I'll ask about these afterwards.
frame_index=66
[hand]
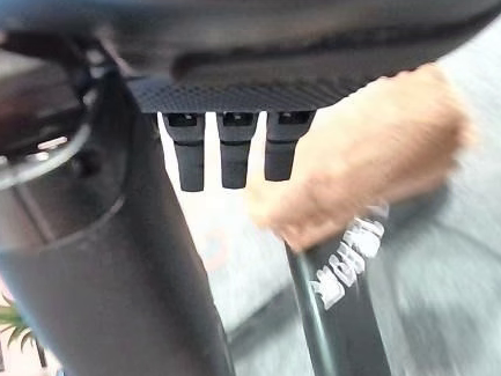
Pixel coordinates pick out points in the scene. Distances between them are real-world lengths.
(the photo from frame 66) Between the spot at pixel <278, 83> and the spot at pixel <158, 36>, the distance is 27 mm.
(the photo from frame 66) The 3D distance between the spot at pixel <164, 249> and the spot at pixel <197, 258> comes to 17 mm.
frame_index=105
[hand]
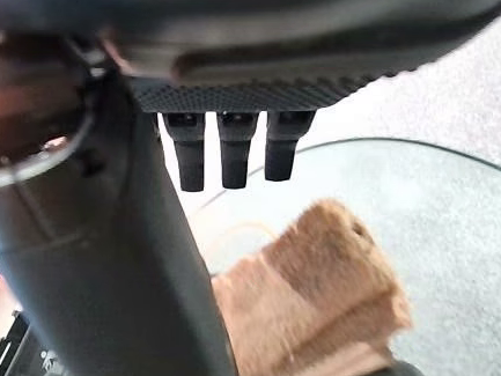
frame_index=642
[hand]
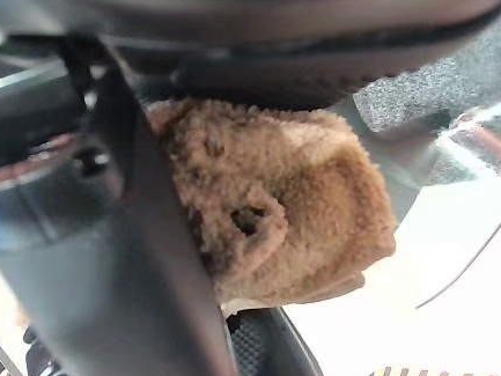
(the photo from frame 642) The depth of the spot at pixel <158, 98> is 76 mm.
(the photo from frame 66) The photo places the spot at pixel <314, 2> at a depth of 48 mm.
